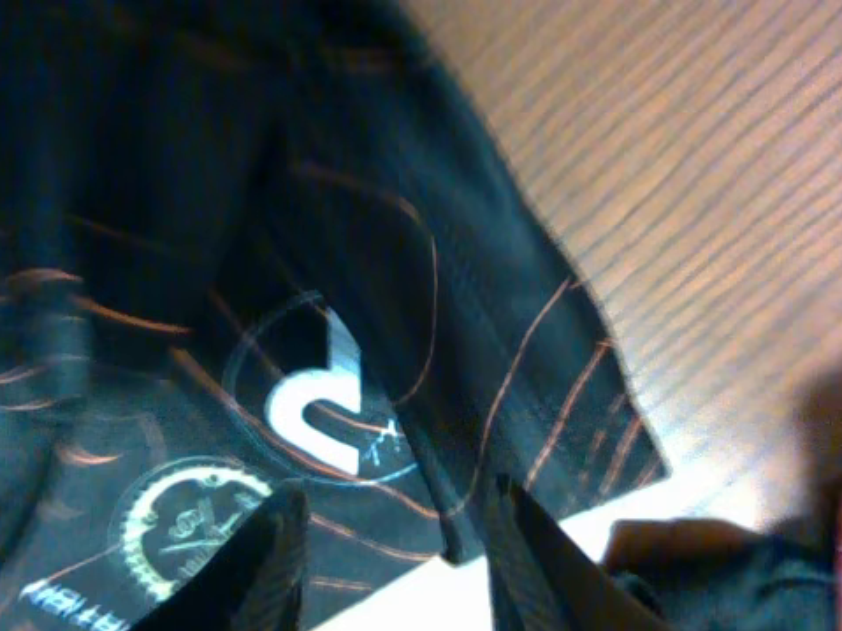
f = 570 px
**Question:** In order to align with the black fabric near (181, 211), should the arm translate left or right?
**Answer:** left

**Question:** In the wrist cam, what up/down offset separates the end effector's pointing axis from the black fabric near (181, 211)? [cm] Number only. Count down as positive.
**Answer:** -4.4

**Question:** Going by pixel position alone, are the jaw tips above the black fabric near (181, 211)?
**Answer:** no

